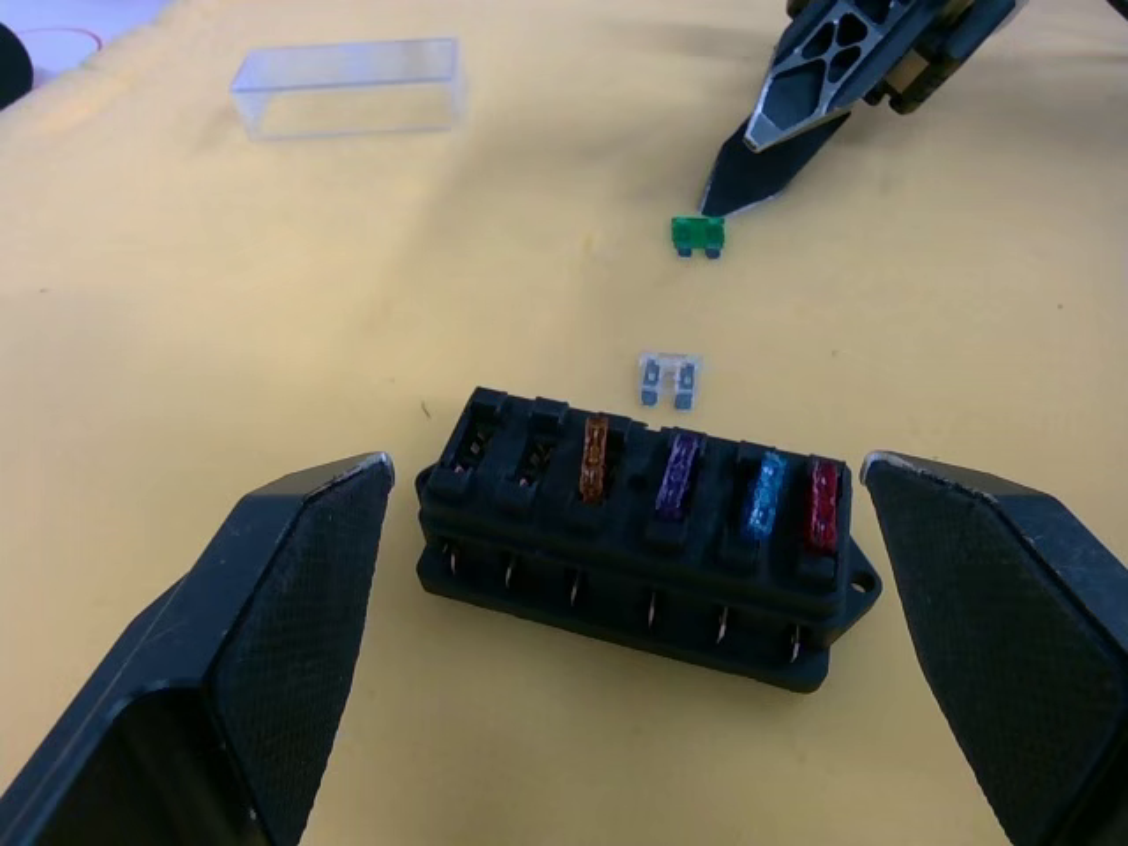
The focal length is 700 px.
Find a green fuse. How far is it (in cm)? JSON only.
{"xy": [691, 233], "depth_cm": 22.4}
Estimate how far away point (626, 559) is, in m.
0.136
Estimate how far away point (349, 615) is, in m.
0.084
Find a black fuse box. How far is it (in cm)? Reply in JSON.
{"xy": [612, 568], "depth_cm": 13.9}
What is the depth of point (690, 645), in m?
0.143
